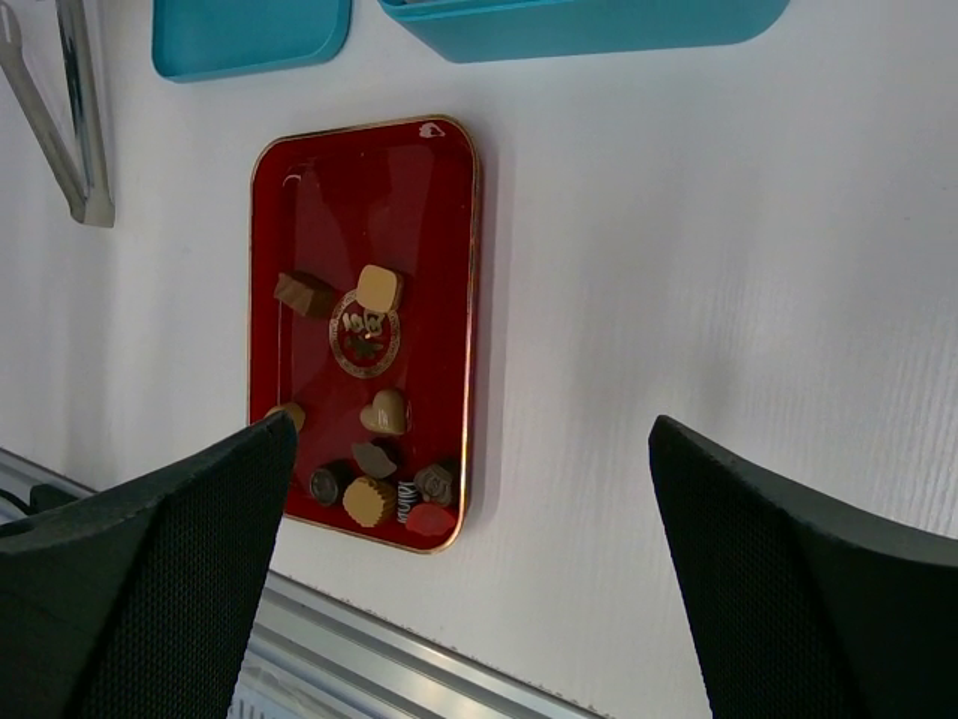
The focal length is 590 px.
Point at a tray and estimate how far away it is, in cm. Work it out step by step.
Position in the image: (434, 225)
Opposite edges: (358, 535), (367, 126)
Apparent size = sqrt((367 - 358)**2 + (535 - 126)**2) = 409 px
Physical size ~ 23.8 cm
Distance from the camera = focal length * physical size / apparent size = 590 * 23.8 / 409 = 34.3 cm
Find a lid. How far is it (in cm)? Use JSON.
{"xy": [247, 33], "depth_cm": 40.1}
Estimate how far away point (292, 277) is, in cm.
36.8
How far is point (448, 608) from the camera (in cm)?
34.3
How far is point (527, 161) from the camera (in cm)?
30.8
